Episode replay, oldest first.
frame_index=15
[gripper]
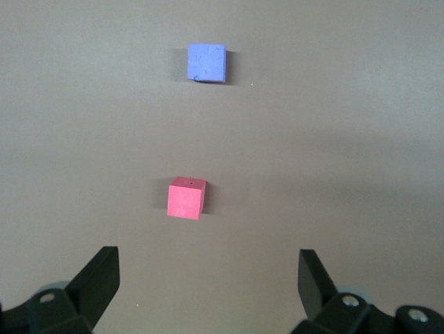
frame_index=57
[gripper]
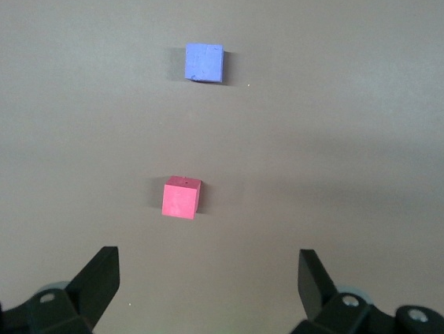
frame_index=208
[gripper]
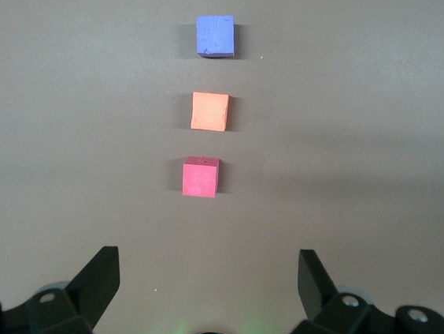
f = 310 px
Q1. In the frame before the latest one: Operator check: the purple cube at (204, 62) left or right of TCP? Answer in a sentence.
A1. To bring the tool in line with the purple cube at (204, 62), nudge it left.

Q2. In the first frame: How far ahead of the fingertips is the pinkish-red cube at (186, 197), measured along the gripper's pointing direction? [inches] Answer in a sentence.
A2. The gripper's remaining advance to be level with the pinkish-red cube at (186, 197) is 15.2 inches.

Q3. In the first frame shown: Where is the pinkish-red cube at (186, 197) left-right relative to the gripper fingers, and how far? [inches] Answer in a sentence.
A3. The sideways correction needed to align the end effector with the pinkish-red cube at (186, 197) is 2.6 inches left.

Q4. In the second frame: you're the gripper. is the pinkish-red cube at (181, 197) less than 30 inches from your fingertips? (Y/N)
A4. Y

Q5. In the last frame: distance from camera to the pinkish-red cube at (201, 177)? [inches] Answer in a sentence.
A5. From where the picture was taken, the pinkish-red cube at (201, 177) is about 21.5 inches away.

